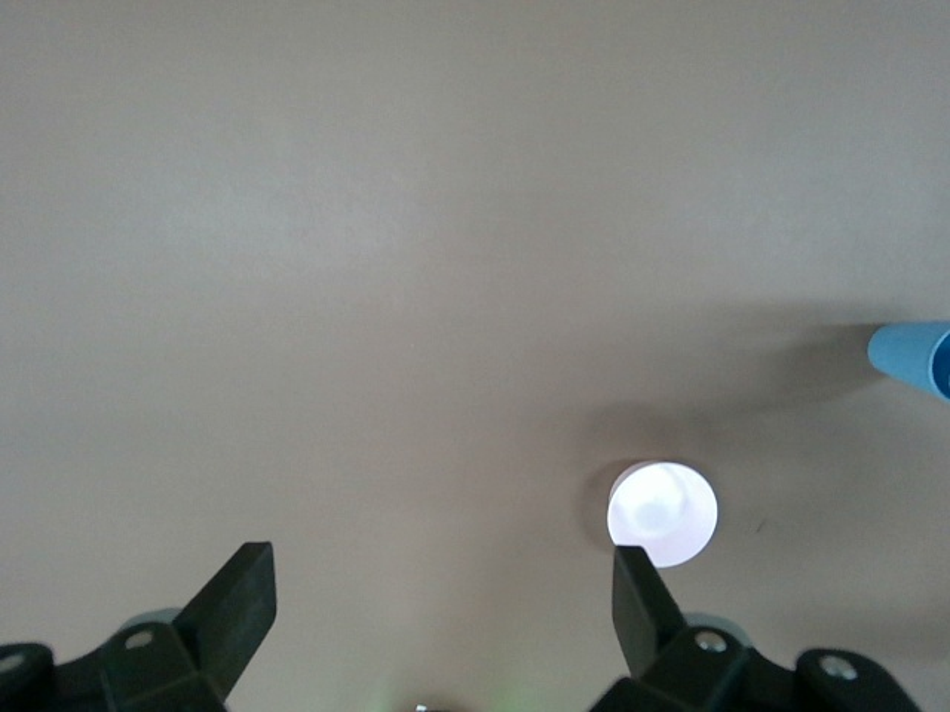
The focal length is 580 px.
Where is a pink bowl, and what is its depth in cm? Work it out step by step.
Pixel: (664, 513)
Opposite edges: (615, 485), (710, 538)
Span in pixels = √((710 - 615)² + (538 - 485)²) = 109 px
True span ≈ 12.1 cm
Distance from the camera = focal length · true span / span in pixels = 580 · 12.1 / 109 = 64.4 cm
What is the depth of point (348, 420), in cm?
63.7
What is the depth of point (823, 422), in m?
0.64
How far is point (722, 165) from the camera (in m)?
0.59
